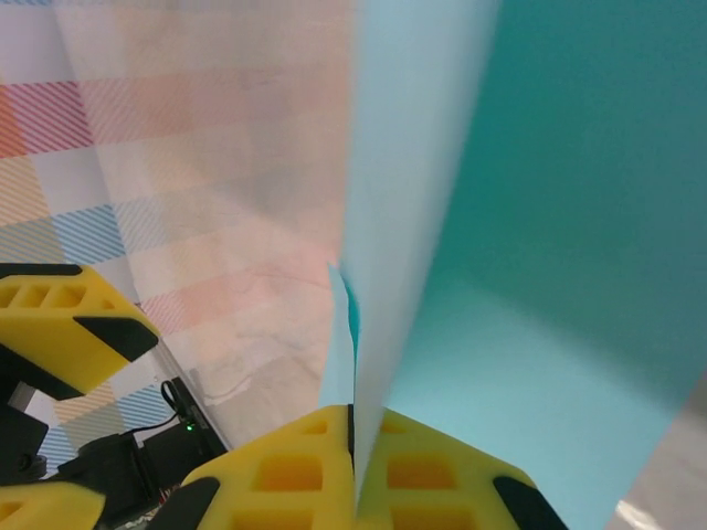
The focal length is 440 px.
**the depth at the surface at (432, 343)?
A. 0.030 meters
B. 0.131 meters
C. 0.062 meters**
B

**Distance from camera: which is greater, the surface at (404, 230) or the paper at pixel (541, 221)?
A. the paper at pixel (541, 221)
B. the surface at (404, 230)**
B

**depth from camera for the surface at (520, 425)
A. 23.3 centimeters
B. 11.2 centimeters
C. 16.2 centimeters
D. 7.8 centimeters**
B

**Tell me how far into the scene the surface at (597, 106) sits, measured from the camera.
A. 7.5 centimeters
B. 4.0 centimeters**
A

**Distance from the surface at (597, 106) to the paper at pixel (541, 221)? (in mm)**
24 millimeters.

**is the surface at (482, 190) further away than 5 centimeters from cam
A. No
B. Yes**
B

